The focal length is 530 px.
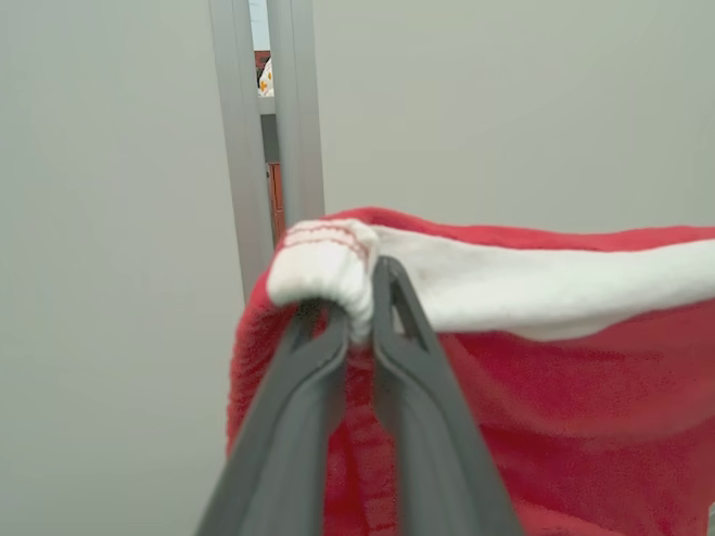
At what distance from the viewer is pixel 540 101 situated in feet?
1.801

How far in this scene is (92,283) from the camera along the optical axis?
43.0 centimetres

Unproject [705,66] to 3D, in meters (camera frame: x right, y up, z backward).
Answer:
(0.416, 0.241, -0.628)

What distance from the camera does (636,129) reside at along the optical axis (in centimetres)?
60.8

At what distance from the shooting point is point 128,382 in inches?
18.21

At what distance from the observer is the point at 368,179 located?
49.7 centimetres

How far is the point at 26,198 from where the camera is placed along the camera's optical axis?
394 mm

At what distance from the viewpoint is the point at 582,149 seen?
584 millimetres

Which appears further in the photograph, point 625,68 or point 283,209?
point 625,68

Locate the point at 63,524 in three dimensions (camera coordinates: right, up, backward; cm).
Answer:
(-26.7, -23.4, -47.3)

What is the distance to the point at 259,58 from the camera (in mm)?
436

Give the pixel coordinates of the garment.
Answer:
(618, 415)

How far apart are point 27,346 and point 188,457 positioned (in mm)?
178

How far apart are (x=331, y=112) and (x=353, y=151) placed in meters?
0.041

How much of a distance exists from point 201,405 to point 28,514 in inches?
6.92

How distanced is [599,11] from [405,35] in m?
0.230

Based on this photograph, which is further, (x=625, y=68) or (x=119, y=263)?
(x=625, y=68)

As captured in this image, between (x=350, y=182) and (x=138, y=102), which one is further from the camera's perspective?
(x=350, y=182)
